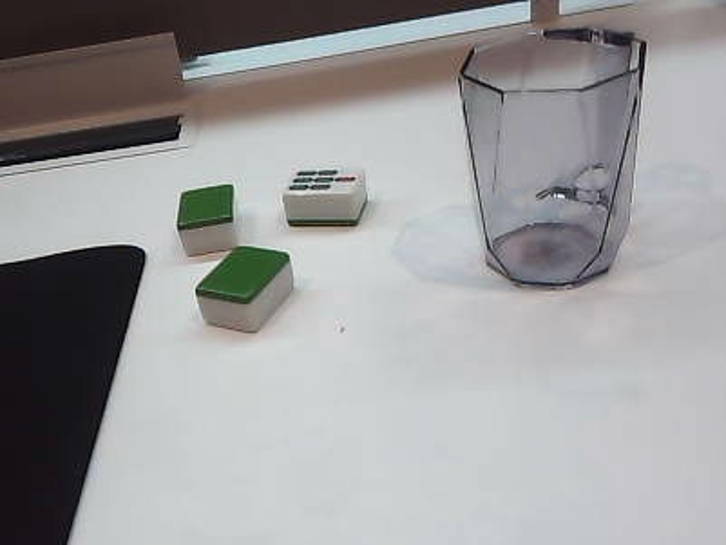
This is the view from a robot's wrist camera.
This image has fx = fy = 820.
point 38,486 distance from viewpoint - 12.8 in
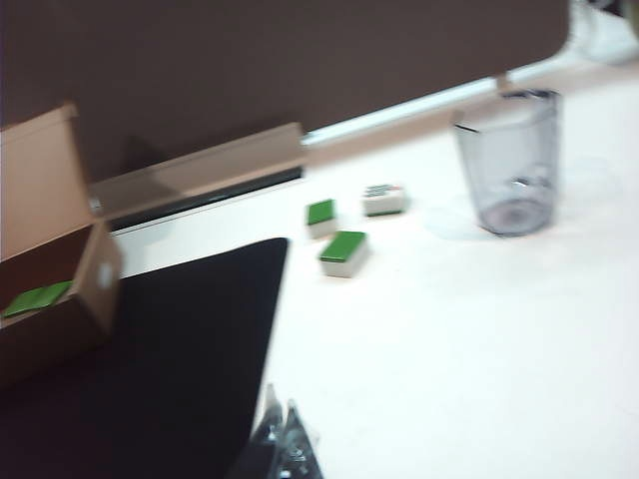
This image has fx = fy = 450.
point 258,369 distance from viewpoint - 13.4 in
